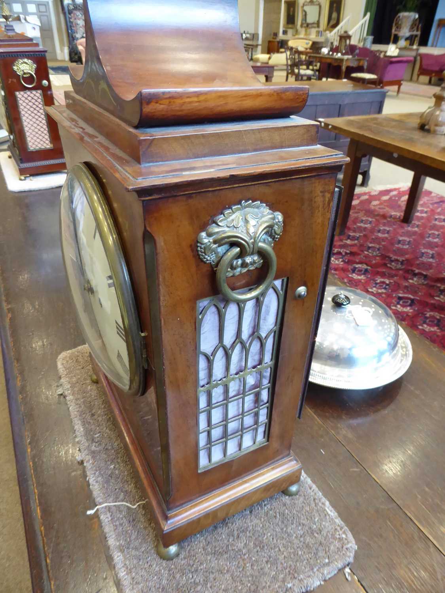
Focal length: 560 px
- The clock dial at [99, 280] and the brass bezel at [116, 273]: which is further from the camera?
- The clock dial
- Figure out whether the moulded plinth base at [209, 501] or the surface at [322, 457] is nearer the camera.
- The moulded plinth base at [209, 501]
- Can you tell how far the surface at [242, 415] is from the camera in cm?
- 54.8 centimeters
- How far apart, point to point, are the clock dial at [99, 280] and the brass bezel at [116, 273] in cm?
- 8.1 centimeters
